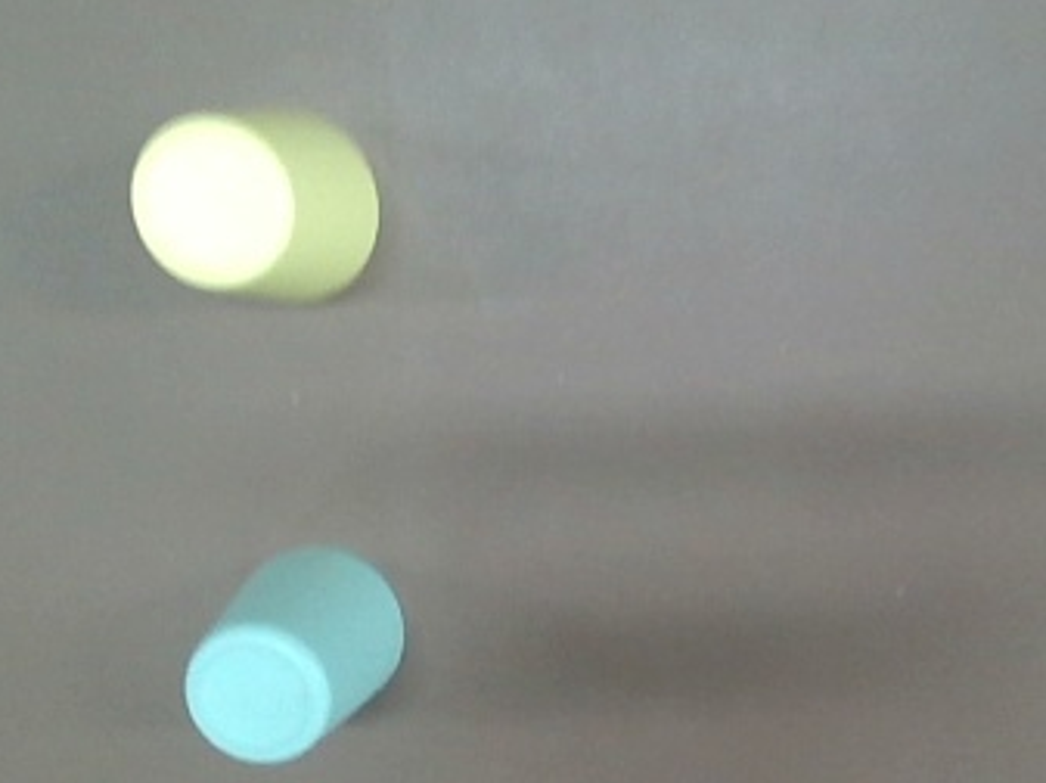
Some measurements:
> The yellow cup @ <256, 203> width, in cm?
6.3
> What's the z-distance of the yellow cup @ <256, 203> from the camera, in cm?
40.6
